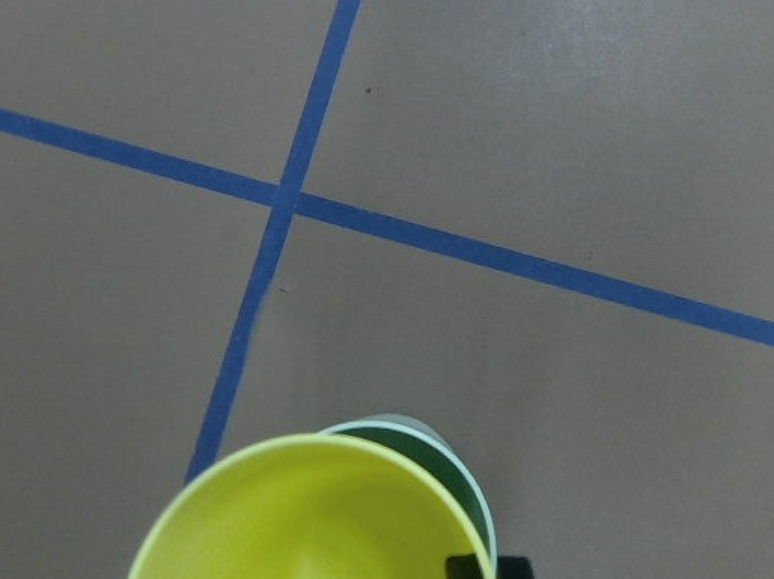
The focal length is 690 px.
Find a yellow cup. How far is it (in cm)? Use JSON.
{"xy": [306, 507], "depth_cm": 20.5}
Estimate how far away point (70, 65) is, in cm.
31.5
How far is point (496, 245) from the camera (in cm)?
30.4
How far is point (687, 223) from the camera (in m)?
0.303
